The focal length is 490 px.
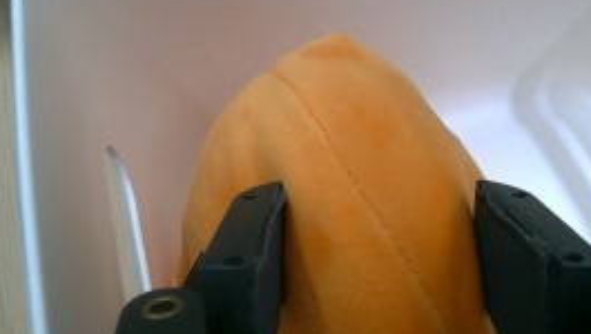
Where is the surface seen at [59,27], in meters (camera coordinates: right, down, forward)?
(-0.053, -0.031, 0.115)

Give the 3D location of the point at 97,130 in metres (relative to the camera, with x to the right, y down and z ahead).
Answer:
(-0.050, -0.009, 0.129)

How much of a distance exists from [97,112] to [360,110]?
2.89 inches

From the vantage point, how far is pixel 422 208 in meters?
0.089

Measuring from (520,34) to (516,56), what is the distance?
1.7 cm

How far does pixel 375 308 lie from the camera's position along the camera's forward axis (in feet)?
0.271

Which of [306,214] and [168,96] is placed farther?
[168,96]

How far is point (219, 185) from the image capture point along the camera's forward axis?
10.7 centimetres

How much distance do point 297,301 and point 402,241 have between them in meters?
0.022

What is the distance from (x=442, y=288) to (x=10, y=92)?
0.876 ft

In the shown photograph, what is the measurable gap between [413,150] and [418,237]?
0.017m

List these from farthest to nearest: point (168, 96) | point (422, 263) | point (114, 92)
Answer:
point (168, 96), point (114, 92), point (422, 263)

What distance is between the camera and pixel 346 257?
0.085 meters

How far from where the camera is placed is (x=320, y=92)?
3.83 inches

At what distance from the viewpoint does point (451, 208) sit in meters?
0.091

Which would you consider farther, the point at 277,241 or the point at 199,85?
the point at 199,85

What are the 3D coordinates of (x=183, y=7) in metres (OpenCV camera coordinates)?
(-0.034, -0.049, 0.154)

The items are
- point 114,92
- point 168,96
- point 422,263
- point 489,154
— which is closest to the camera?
point 422,263

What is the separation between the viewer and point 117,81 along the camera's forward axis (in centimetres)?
14.5

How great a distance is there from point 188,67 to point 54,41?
0.063 meters

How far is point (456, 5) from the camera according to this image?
197 millimetres

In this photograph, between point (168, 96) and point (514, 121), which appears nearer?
point (168, 96)

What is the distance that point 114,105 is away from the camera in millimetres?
143
